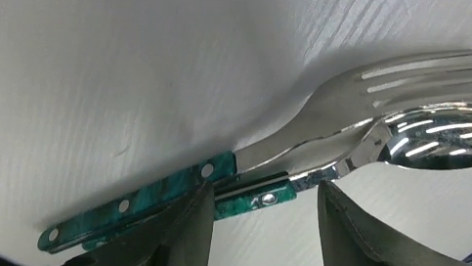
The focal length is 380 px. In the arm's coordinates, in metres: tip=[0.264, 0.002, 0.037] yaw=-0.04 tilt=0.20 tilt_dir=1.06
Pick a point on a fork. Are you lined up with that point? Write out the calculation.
Fork: at (249, 178)
Going straight down, the gripper lands at: (261, 169)
Error right in the image ≈ -0.005 m
Error up in the image ≈ -0.009 m
Image right, in the arm's axes = (cos(yaw), sin(yaw)) = (cos(-0.04), sin(-0.04)) = (0.999, -0.040)
Image up, in the arm's axes = (-sin(yaw), cos(yaw)) = (0.040, 0.999)
Move = error right × image right + error up × image up = -0.005 × (0.999, -0.040) + (-0.009) × (0.040, 0.999) = (-0.005, -0.009) m
New position = tip + move = (0.264, 0.002) + (-0.005, -0.009) = (0.259, -0.007) m
Distance to move = √((-0.005)² + (-0.009)²) = 0.010 m
Lined up (within 0.02 m)? 0.010 < 0.02, so yes
